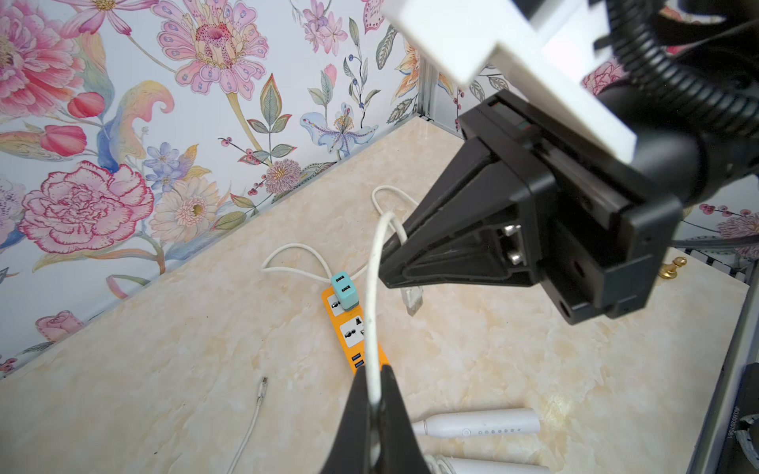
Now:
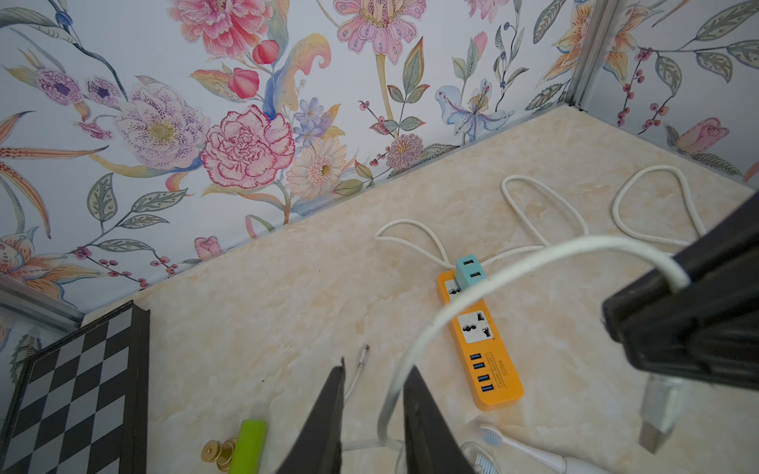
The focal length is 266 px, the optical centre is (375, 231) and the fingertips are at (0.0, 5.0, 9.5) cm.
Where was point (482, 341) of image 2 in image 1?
[360, 342]
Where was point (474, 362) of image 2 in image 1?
[355, 361]
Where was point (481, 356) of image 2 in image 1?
[360, 354]
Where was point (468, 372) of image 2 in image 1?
[352, 372]
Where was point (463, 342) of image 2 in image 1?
[346, 348]
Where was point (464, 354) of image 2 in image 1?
[347, 357]
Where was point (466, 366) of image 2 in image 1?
[351, 367]
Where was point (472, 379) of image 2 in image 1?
[356, 377]
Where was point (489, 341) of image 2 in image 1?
[365, 340]
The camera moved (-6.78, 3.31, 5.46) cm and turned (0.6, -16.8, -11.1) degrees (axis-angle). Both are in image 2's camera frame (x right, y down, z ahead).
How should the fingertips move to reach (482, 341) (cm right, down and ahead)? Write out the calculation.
In image 1: (360, 342)
Lens distortion: small
Without the rotation = (360, 342) rotated by (-0.6, 16.8, 11.1) degrees = (417, 350)
Disparity in x = 417 - 482 = -65 px
Pixels from centre = 417 - 375 = 42 px
Depth = (focal length × move right - pixels from centre × move ahead) / disparity = (266 × (-6.78) - 42 × 5.46) / (-65) = (-1803.48 - 229.32) / (-65) = -2032.8 / (-65) = 31.3 cm
Right of the camera ≈ 12.5 cm
Down from the camera ≈ 12.2 cm
Offset = (right, down, depth) - fingertips = (12.5, 12.2, 31.3) - (0.0, 5.0, 9.5) = (12.5, 7.2, 21.8) cm
Would closing now pinch that exact spot? no
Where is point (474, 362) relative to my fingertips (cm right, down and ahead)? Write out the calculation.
In image 1: (355, 361)
Lens distortion: small
Without the rotation = (355, 361) rotated by (-0.6, 16.8, 11.1) degrees = (408, 367)
Disparity in x = 408 - 474 = -66 px
Pixels from centre = 408 - 375 = 33 px
Depth = (focal length × move right - pixels from centre × move ahead) / disparity = (266 × (-6.78) - 33 × 5.46) / (-66) = (-1803.48 - 180.18) / (-66) = -1983.66 / (-66) = 30.1 cm
Right of the camera ≈ 11.1 cm
Down from the camera ≈ 13.9 cm
Offset = (right, down, depth) - fingertips = (11.1, 13.9, 30.1) - (0.0, 5.0, 9.5) = (11.1, 8.9, 20.6) cm
Would closing now pinch that exact spot? no
